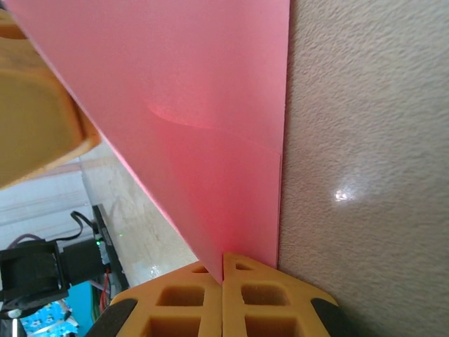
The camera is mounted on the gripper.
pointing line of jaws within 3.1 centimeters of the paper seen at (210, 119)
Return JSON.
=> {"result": false}
